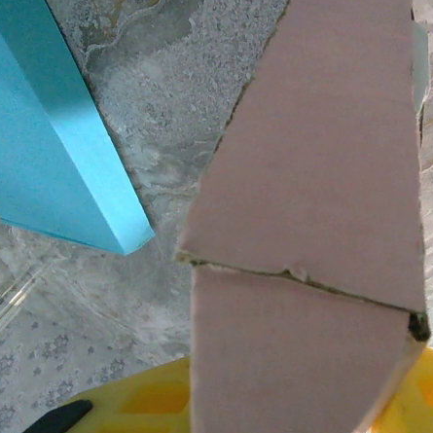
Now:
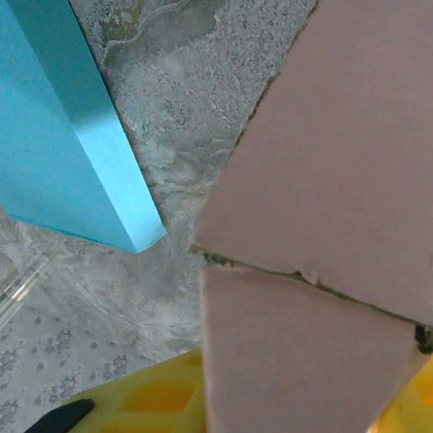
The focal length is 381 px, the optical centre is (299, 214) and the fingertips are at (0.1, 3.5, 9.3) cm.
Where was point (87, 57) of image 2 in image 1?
[68, 61]
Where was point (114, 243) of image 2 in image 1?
[102, 246]
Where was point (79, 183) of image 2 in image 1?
[64, 185]
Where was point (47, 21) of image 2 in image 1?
[26, 26]
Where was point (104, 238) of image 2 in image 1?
[92, 241]
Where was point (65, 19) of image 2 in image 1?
[45, 24]
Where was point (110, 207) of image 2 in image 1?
[96, 209]
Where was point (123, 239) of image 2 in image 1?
[110, 242]
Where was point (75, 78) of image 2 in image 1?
[56, 81]
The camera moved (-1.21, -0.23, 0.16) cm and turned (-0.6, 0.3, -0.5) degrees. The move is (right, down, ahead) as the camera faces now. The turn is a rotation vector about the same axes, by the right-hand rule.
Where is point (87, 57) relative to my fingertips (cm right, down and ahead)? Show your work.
In image 1: (68, 61)
Lens distortion: small
With the camera's turn undone = (68, 61) rotated by (0.6, -0.3, 0.5) degrees = (66, 54)
Disparity in x = 66 − 87 = -21 px
Pixels from centre = 66 − 299 = -233 px
Depth = (focal length × move right − pixels from centre × move ahead) / disparity = (381 × (-1.21) − (-233) × 0.16) / (-21) = (-461.01 − (-37.28)) / (-21) = -423.73 / (-21) = 20.2 cm
Right of the camera ≈ -11.4 cm
Down from the camera ≈ -8.4 cm
From the fingertips = (right, down, depth) − fingertips = (-11.4, -8.4, 20.2) − (0.1, 3.5, 9.3) = (-11.5, -11.9, 10.9) cm
Between the fingers? no
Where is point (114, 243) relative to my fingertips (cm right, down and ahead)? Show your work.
In image 1: (102, 246)
Lens distortion: small
With the camera's turn undone = (102, 246) rotated by (0.6, -0.3, 0.5) degrees = (99, 240)
Disparity in x = 99 − 114 = -15 px
Pixels from centre = 99 − 299 = -200 px
Depth = (focal length × move right − pixels from centre × move ahead) / disparity = (381 × (-1.21) − (-200) × 0.16) / (-15) = (-461.01 − (-32)) / (-15) = -429.01 / (-15) = 28.6 cm
Right of the camera = (x − centre x) × depth / focal length = (114 − 299) × 28.6 / 381 = -13.9 cm
Down from the camera = (y − centre y) × depth / focal length = (243 − 214) × 28.6 / 381 = 2.2 cm
From the fingertips = (right, down, depth) − fingertips = (-13.9, 2.2, 28.6) − (0.1, 3.5, 9.3) = (-14.0, -1.3, 19.3) cm
Between the fingers? no
